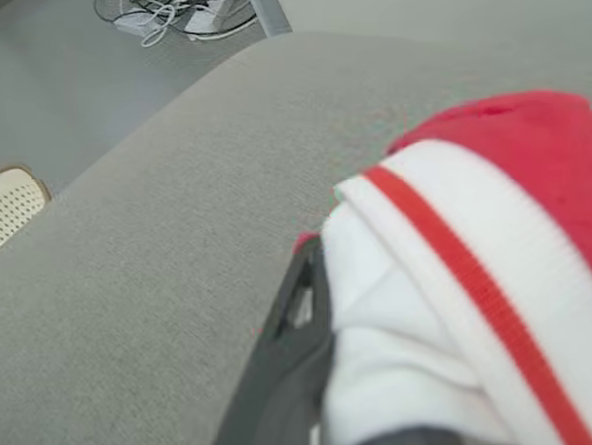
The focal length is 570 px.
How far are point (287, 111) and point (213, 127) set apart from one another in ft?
0.269

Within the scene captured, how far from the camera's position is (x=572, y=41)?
28.95 inches

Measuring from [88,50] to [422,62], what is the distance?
71.39 inches

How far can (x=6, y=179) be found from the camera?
47.23 inches

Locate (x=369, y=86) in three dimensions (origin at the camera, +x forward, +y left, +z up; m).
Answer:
(0.471, -0.060, 0.112)

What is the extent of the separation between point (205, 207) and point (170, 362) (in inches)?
5.25

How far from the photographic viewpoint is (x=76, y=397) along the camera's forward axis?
376 mm

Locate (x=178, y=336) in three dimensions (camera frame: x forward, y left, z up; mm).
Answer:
(366, 73, -70)

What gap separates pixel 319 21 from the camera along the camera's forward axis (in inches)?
44.06

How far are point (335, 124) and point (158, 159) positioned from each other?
0.603 feet

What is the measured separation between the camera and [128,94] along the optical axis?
5.593 feet

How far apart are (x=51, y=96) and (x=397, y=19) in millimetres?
1355

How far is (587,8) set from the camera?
690 mm

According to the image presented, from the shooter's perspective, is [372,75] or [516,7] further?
[516,7]

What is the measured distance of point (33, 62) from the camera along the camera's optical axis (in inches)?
84.27

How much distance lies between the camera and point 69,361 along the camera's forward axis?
0.402 metres

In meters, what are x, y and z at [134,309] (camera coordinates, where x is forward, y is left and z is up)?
(0.404, 0.111, -0.059)

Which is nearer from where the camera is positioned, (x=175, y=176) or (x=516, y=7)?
(x=175, y=176)

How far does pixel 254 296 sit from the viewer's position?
0.358 metres

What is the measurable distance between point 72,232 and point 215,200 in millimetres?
155
